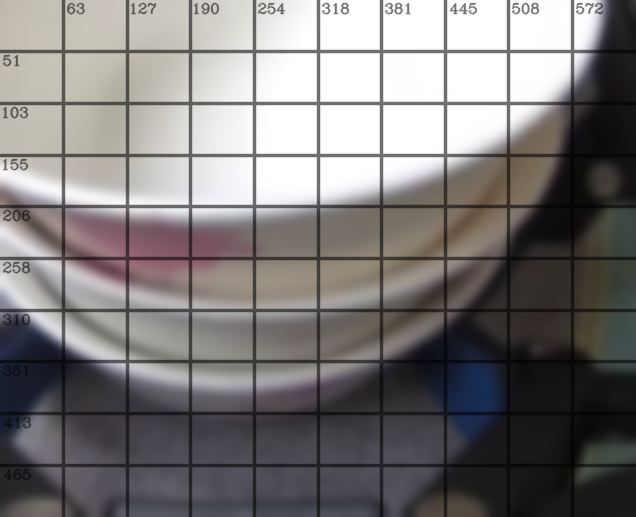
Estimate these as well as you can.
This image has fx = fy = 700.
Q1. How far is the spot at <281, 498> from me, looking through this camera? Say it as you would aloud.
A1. six inches

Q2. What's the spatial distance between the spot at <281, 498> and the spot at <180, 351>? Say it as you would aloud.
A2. two inches

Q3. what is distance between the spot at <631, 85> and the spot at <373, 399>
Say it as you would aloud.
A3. three inches

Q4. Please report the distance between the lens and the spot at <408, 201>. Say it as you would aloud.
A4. three inches

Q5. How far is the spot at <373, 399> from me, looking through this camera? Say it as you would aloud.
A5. six inches

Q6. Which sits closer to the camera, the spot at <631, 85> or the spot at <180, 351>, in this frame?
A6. the spot at <180, 351>

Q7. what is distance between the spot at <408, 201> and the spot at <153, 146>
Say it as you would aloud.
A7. three inches

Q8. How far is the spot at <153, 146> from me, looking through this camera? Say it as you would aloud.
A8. five inches

